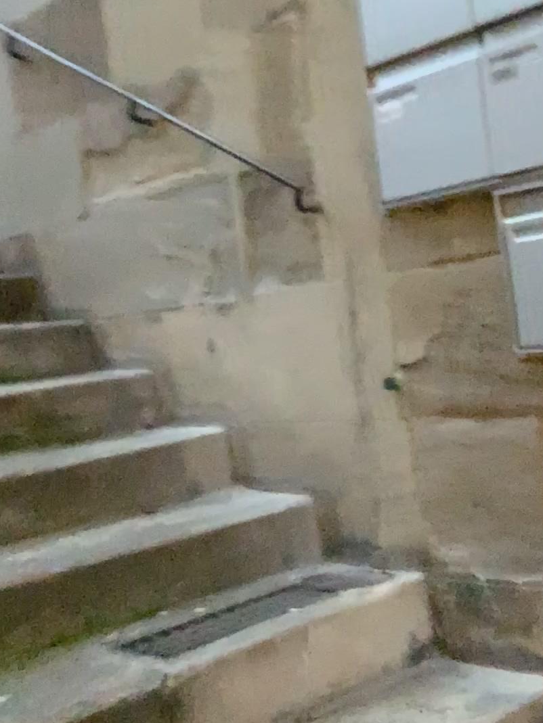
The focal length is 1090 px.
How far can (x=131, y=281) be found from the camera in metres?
3.20

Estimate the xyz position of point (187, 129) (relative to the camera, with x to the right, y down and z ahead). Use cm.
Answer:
(-23, -63, 292)

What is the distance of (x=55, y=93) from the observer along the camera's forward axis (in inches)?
135

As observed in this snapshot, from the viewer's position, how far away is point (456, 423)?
2.33m

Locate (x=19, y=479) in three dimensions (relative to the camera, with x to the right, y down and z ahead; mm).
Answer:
(-563, 263, 2436)

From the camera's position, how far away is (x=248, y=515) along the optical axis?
2.46m

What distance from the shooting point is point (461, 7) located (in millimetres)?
2171

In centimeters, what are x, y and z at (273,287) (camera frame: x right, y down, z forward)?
(0, -19, 272)

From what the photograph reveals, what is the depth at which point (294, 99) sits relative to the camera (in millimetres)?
2609

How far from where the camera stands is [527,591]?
2209 mm

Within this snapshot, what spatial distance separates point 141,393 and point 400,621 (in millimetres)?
985

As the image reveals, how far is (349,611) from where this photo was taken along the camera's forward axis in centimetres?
222

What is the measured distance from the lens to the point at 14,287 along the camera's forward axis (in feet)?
11.3

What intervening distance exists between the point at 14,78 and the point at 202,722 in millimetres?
2420

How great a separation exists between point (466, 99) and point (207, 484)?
45.5 inches

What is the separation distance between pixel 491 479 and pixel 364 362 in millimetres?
399
